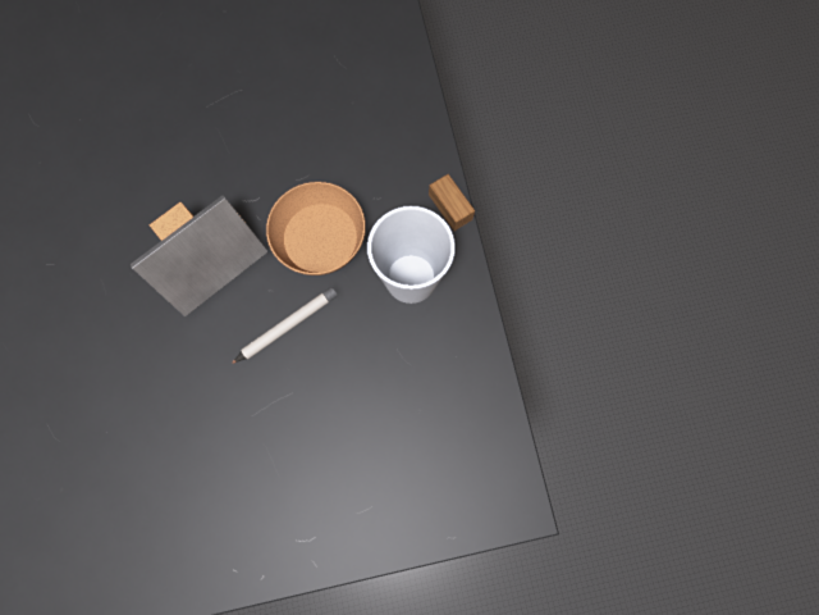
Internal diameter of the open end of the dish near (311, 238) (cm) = 10.5
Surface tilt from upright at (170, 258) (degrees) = 35
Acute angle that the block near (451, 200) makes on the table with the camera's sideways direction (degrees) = 57
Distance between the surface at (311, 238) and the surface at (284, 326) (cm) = 10.8
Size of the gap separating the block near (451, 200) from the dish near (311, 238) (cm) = 8.3
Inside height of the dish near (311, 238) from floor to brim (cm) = 3.2
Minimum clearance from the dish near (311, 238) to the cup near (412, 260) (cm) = 2.8
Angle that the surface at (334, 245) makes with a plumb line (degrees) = 90
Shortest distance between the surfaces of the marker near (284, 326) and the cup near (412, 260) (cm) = 5.4
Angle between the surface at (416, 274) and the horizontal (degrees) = 0
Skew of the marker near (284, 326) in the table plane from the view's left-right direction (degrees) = 37
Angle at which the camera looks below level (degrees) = 76
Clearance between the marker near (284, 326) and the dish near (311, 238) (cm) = 1.5
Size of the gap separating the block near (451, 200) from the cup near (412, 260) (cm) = 4.3
